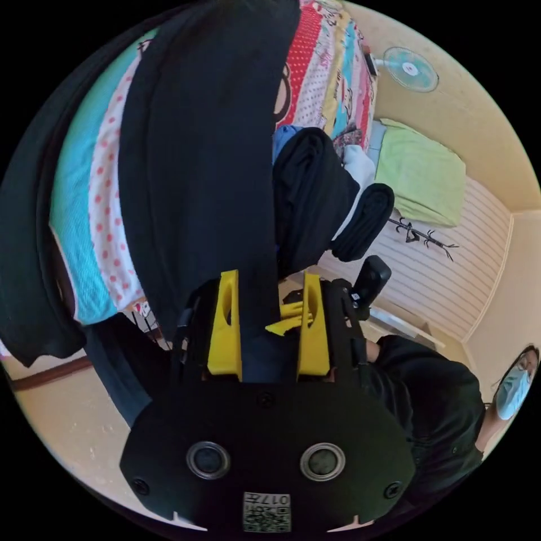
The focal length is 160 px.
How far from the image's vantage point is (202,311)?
87mm

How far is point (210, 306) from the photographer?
0.090 meters

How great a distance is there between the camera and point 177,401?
0.041m

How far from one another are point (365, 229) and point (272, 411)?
518 mm

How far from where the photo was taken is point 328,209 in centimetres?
28.4

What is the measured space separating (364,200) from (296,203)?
0.871 feet

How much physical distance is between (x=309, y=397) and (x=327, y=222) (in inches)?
12.36

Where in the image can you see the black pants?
(198, 169)

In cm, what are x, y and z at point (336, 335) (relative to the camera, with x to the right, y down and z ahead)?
(3.3, 3.0, 7.5)

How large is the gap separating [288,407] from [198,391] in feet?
0.110

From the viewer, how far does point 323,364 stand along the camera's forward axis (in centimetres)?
6.3

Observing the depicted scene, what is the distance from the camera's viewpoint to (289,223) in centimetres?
29.8

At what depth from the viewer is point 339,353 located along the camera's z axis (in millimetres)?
67

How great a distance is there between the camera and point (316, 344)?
7.1 cm

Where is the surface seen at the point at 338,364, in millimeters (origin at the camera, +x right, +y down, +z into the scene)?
(30, 40, 62)
